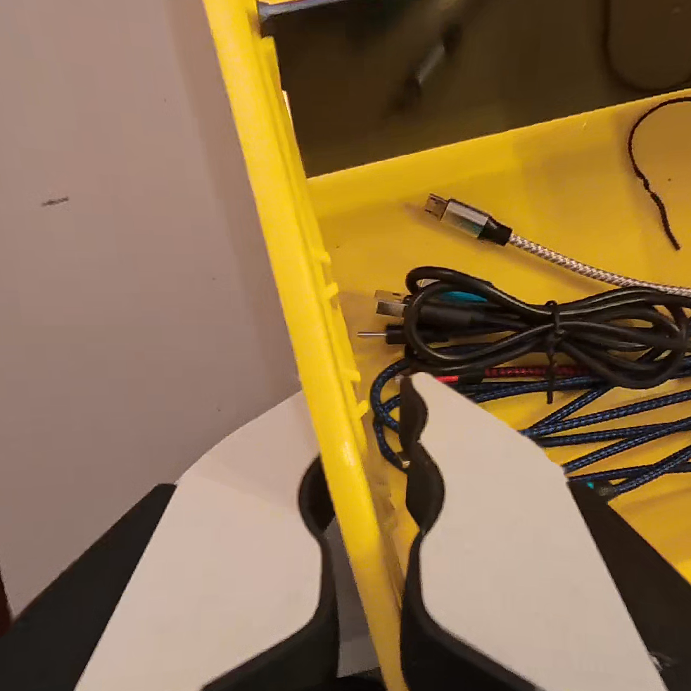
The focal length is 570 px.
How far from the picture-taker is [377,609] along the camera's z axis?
0.092 metres

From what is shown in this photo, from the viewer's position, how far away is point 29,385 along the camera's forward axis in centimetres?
18.3

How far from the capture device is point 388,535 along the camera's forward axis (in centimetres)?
10.2

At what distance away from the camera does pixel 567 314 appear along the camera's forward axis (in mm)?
169

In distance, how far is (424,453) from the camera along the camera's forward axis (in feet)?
0.320

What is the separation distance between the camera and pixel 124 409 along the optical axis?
0.183 meters

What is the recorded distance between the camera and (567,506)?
0.084 meters
